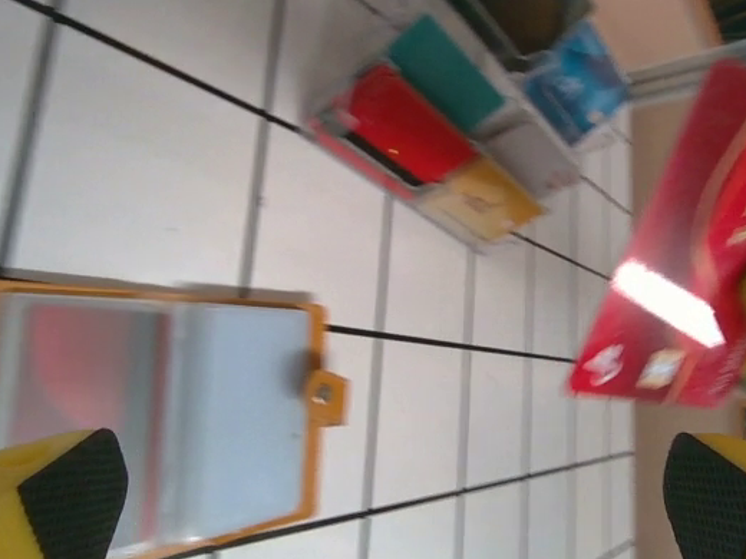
<question>The gripper needs to line up with the card holder seen at <132, 407>; what side-to-side move does that take?</question>
<answer>Probably 96 millimeters to the left.</answer>
<question>Is the red card seen at <733, 235> or the reddish card seen at <89, 380> nearer my end effector?</question>
<answer>Closer one's the red card.</answer>
<question>Approach-axis distance from fingertips to the card holder seen at <132, 407>, please.</question>
<answer>That'd be 93 millimeters.</answer>
